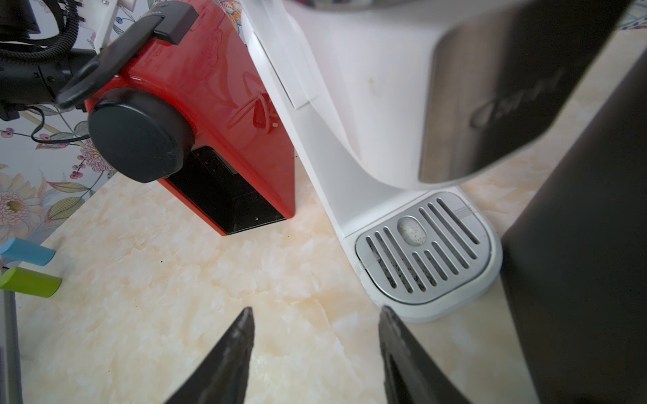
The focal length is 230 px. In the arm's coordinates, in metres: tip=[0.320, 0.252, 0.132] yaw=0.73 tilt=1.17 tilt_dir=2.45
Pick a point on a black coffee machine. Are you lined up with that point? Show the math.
Black coffee machine: pixel (578, 244)
Where the gripper would land if it went straight down: (365, 355)
Offset right in the image ≈ 0.121 m
Offset up in the image ≈ 0.031 m
Image right, in the arm's axes = (cos(yaw), sin(yaw)) = (cos(0.73), sin(0.73)) = (0.745, 0.667)
Image up, in the arm's axes = (-sin(yaw), cos(yaw)) = (-0.667, 0.745)
Move = offset right × image right + offset up × image up = 0.121 × (0.745, 0.667) + 0.031 × (-0.667, 0.745) = (0.069, 0.104) m
Goal = tip + move = (0.320, 0.252) + (0.069, 0.104) = (0.389, 0.356) m
Length of the move = √(0.069² + 0.104²) = 0.125 m
Lined up (within 0.02 m)? 0.125 ≥ 0.02, so no
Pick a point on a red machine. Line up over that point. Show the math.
Red machine: pixel (216, 88)
Where the gripper would land if it went straight down: (365, 355)
Offset right in the image ≈ -0.089 m
Offset up in the image ≈ 0.181 m
Image right, in the arm's axes = (cos(yaw), sin(yaw)) = (cos(0.73), sin(0.73)) = (0.745, 0.667)
Image up, in the arm's axes = (-sin(yaw), cos(yaw)) = (-0.667, 0.745)
Move = offset right × image right + offset up × image up = -0.089 × (0.745, 0.667) + 0.181 × (-0.667, 0.745) = (-0.187, 0.075) m
Goal = tip + move = (0.320, 0.252) + (-0.187, 0.075) = (0.133, 0.327) m
Length of the move = √((-0.187)² + 0.075²) = 0.201 m
Lined up before moving (within 0.02 m)? 0.201 ≥ 0.02, so no
